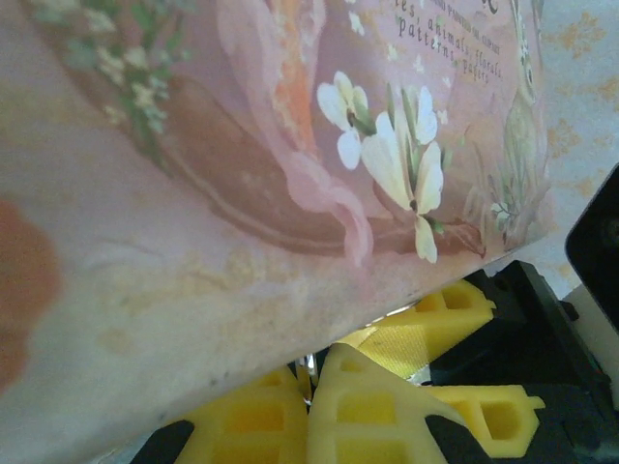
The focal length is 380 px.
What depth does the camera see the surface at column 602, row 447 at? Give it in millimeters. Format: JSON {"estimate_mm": 105}
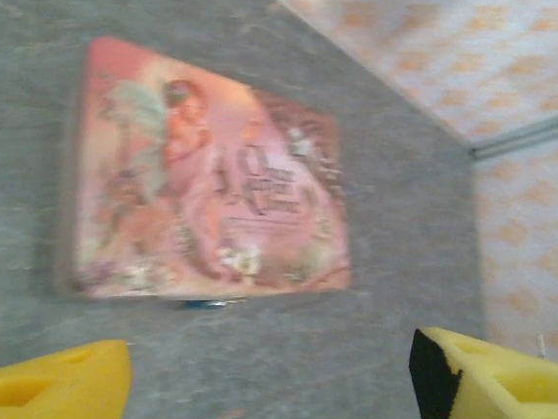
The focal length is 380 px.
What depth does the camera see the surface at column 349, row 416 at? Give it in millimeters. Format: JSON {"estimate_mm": 448}
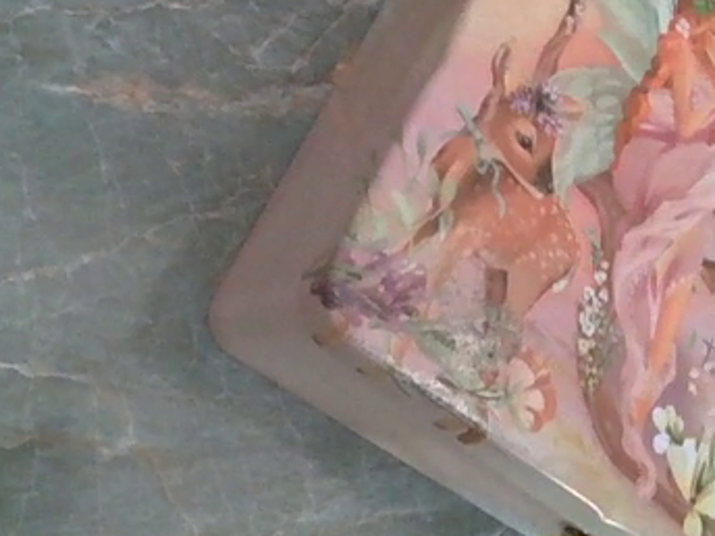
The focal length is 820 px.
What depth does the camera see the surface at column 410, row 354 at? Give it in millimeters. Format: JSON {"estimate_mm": 177}
